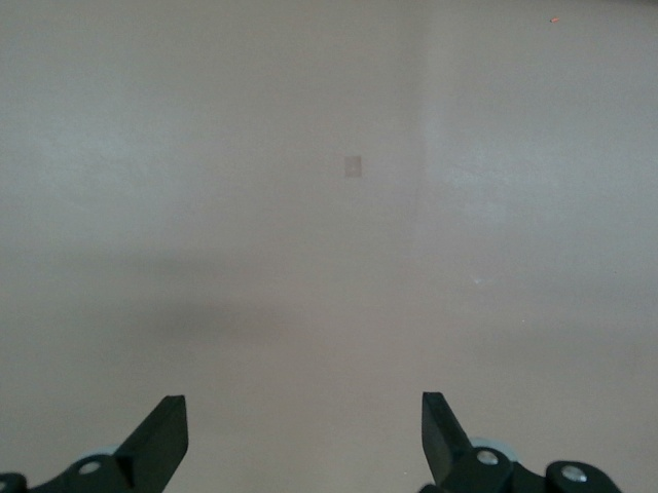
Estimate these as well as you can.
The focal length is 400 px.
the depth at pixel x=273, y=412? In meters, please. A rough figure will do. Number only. 0.61
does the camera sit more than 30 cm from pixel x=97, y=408 Yes
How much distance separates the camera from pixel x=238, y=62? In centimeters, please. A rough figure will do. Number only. 54
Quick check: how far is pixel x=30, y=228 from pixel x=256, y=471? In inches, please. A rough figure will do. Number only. 20
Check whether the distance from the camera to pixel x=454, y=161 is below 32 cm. No
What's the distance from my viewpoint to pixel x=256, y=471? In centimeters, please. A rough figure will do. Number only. 62
